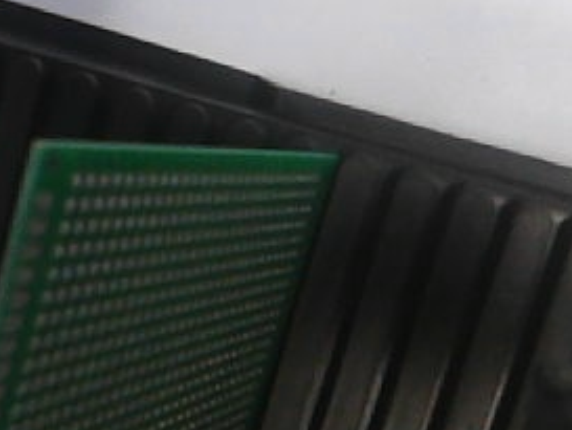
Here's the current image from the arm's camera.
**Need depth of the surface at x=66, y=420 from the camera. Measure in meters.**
About 0.116 meters

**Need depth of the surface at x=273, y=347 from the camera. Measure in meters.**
About 0.170 meters

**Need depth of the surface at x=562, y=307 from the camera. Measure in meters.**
About 0.168 meters

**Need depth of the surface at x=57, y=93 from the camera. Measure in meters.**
About 0.168 meters

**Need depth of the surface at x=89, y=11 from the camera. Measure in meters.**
About 0.201 meters

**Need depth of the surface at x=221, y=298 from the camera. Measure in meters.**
About 0.145 meters

